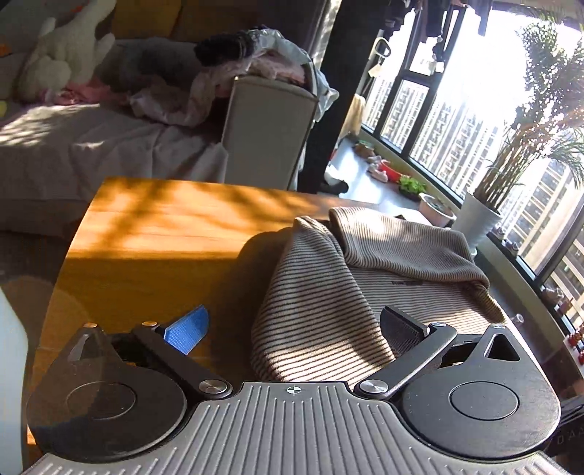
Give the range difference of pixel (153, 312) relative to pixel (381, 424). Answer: ~14.5 centimetres
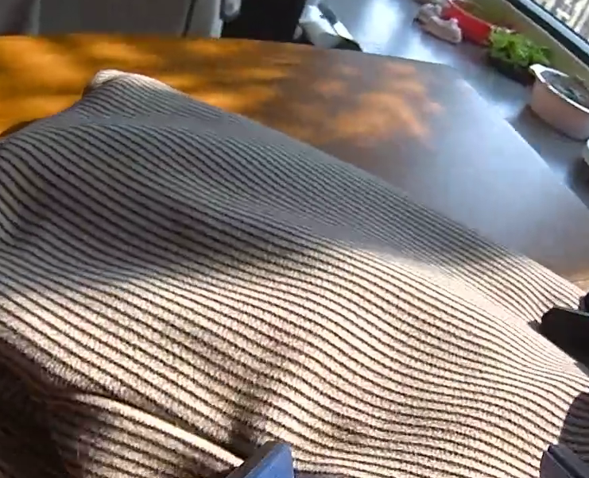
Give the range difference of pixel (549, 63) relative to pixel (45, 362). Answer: ~209.3 centimetres
